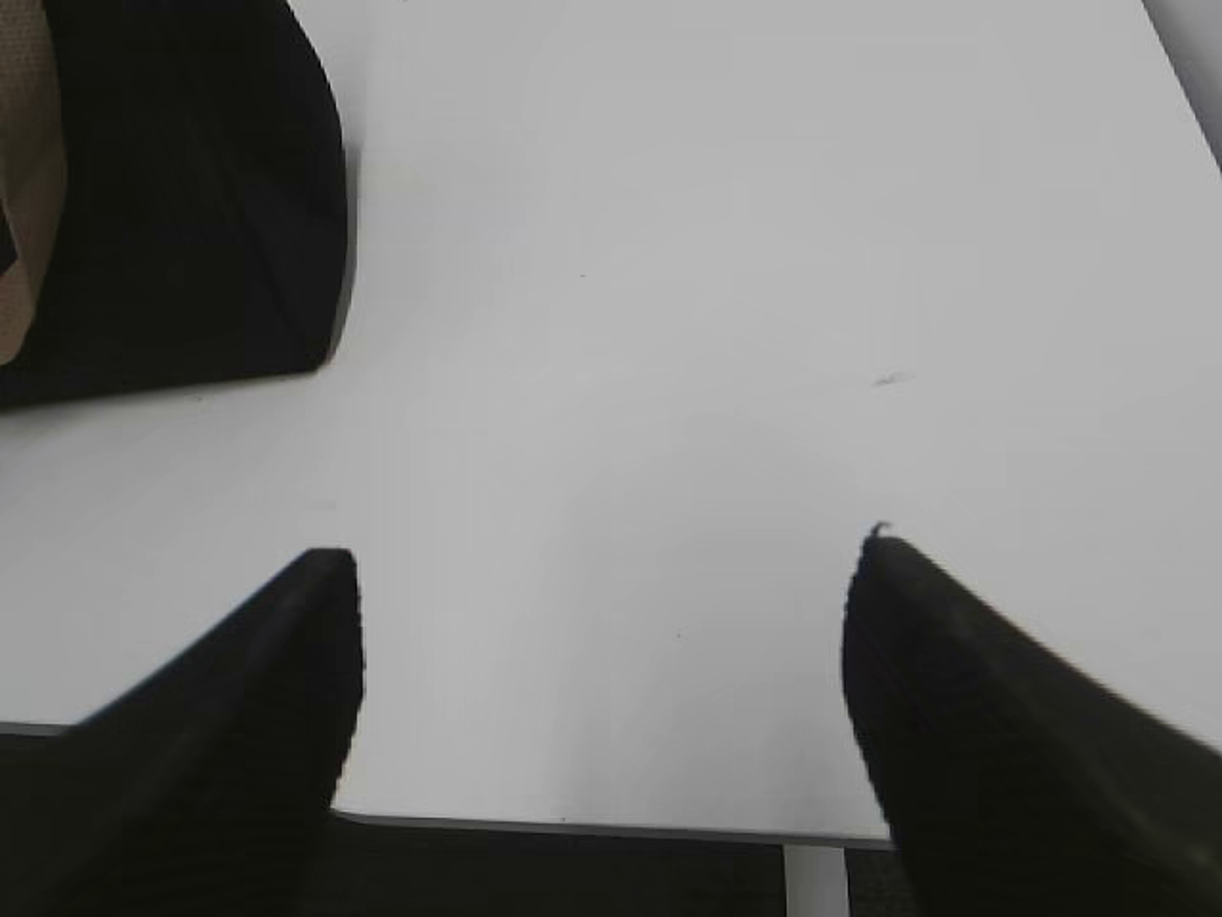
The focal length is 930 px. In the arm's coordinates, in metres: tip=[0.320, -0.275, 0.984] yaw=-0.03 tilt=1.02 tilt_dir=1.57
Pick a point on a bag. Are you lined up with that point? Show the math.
Bag: pixel (189, 190)
Going straight down, the gripper lands at: (623, 871)
Offset right in the image: about -0.148 m
Offset up in the image: about 0.212 m
Image right, in the arm's axes = (cos(yaw), sin(yaw)) = (cos(-0.03), sin(-0.03)) = (1.000, -0.030)
Image up, in the arm's axes = (-sin(yaw), cos(yaw)) = (0.030, 1.000)
Move = offset right * image right + offset up * image up = -0.148 * (1.000, -0.030) + 0.212 * (0.030, 1.000) = (-0.142, 0.216) m
New position = tip + move = (0.320, -0.275) + (-0.142, 0.216) = (0.178, -0.059) m
Distance to move = sqrt((-0.142)^2 + 0.216^2) = 0.258 m
Lined up (within 0.02 m)? 0.258 >= 0.02, so no
